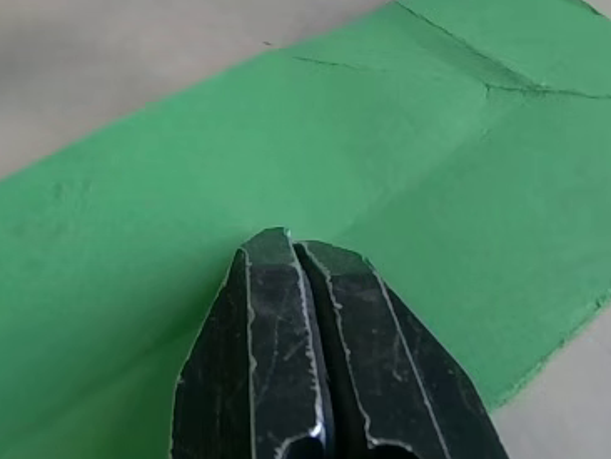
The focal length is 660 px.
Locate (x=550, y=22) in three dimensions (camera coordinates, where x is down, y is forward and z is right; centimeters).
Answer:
(-4.8, 15.2, 5.7)

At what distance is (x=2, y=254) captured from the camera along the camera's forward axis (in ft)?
0.32

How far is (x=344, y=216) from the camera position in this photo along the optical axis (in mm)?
116

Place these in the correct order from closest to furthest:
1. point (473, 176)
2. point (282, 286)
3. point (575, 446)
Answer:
1. point (282, 286)
2. point (575, 446)
3. point (473, 176)

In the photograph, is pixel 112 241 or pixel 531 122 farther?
pixel 531 122

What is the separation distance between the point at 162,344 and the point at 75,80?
0.07m

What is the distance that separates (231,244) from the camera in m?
0.11

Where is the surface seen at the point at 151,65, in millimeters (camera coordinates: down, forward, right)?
(-38, 146, -36)

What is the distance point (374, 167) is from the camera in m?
0.12

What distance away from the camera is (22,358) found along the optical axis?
9.2 centimetres

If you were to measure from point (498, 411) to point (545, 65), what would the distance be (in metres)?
0.08

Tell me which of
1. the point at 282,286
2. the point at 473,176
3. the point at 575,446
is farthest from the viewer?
the point at 473,176

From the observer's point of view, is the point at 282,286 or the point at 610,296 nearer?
the point at 282,286

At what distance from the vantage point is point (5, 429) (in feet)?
0.28

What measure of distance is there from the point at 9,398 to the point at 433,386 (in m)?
0.06

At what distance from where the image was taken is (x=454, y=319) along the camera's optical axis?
0.340 feet

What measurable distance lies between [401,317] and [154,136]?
0.06 m

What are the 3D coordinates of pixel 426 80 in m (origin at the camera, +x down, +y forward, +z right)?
(-0.031, 0.135, 0.025)

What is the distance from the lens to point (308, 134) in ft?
0.41

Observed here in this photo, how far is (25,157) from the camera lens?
0.417 ft

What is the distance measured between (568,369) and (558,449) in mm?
13
